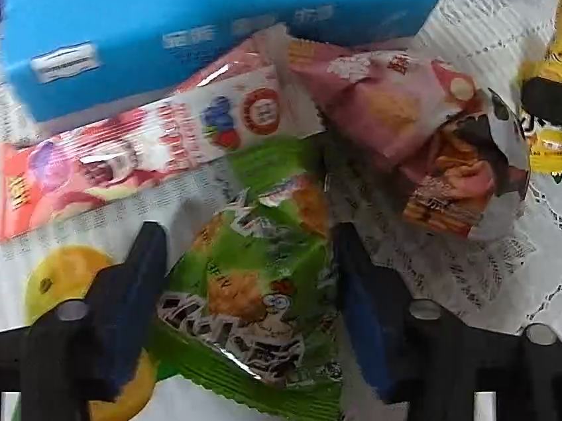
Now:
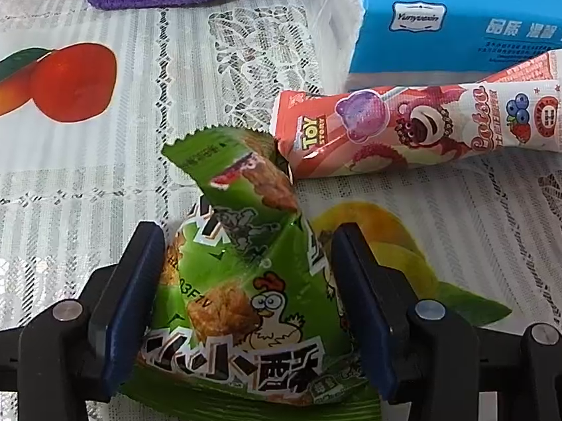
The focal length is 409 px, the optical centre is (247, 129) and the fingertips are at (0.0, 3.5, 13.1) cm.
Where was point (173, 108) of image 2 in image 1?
out of view
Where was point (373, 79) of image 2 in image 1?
[62, 123]
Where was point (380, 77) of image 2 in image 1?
[68, 119]
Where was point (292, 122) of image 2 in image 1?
[5, 181]
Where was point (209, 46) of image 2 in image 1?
out of view
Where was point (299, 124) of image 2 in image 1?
[7, 184]
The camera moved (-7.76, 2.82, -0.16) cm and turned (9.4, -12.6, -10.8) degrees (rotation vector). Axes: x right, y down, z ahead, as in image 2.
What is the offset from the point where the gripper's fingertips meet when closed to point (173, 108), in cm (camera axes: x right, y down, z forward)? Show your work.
In image 1: out of view, so can't triangulate
Estimated depth ≈ 16.1 cm
Right of the camera = (x - centre x) · depth / focal length = (173 - 247) · 16.1 / 409 = -2.9 cm
Down from the camera = (y - centre y) · depth / focal length = (108 - 129) · 16.1 / 409 = -0.8 cm
Offset = (right, down, depth) - fingertips = (-2.9, -0.8, 16.1) - (0.0, 3.5, 13.1) = (-2.9, -4.3, 3.0) cm
If I closed now, would that point be between the fingertips? no
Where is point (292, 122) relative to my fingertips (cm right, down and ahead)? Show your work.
In image 1: (5, 181)
Lens distortion: too large to triangulate
Estimated depth ≈ 14.2 cm
Right of the camera = (x - centre x) · depth / focal length = (292 - 247) · 14.2 / 409 = 1.6 cm
Down from the camera = (y - centre y) · depth / focal length = (122 - 129) · 14.2 / 409 = -0.2 cm
Offset = (right, down, depth) - fingertips = (1.6, -0.2, 14.2) - (0.0, 3.5, 13.1) = (1.6, -3.7, 1.1) cm
If I closed now, would that point be between the fingertips? no
